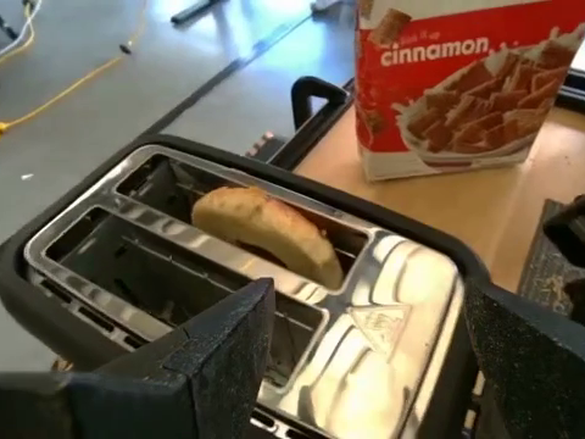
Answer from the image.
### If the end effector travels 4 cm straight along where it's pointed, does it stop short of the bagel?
yep

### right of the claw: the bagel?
nope

